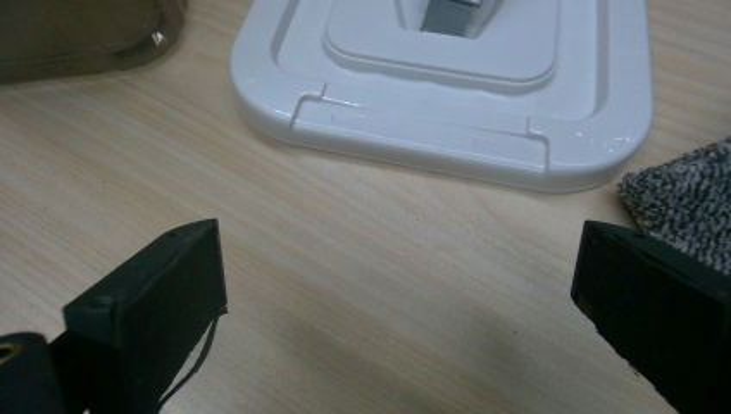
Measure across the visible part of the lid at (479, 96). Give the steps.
Physical size ≈ 15.7 cm
Edge pixels: (238, 96), (652, 96)
Size in pixels = 652 - 238 = 414 px
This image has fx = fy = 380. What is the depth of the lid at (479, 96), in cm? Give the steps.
Distance = focal length * physical size / size in pixels = 380 * 15.7 / 414 = 14.4 cm
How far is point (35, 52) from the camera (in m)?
0.160
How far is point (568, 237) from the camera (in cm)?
13.1
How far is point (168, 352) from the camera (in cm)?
6.6
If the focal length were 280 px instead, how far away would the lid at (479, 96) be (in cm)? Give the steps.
Distance = focal length * physical size / size in pixels = 280 * 15.7 / 414 = 10.6 cm
